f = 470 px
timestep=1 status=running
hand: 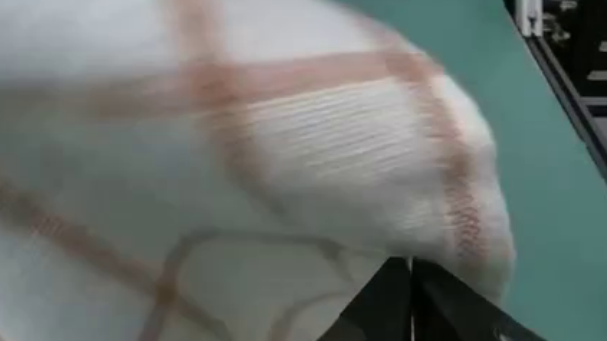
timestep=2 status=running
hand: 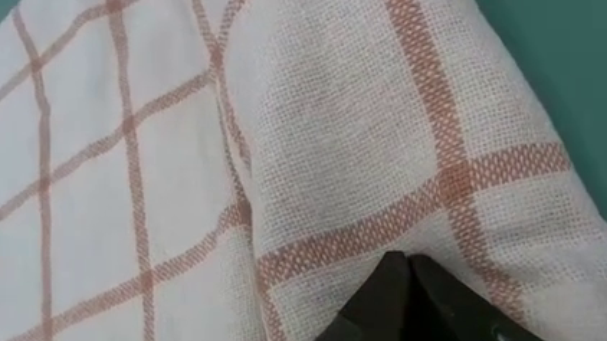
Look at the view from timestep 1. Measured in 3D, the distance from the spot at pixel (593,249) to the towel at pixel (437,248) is 232 millimetres.
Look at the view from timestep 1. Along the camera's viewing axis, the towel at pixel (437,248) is 99 millimetres out.
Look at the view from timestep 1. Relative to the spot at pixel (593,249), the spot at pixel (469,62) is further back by 176 millimetres.
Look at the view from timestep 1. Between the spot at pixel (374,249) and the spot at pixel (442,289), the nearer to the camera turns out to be the spot at pixel (442,289).
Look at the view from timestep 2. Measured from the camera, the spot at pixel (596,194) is 98 millimetres away.
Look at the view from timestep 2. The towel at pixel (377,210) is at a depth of 109 millimetres.
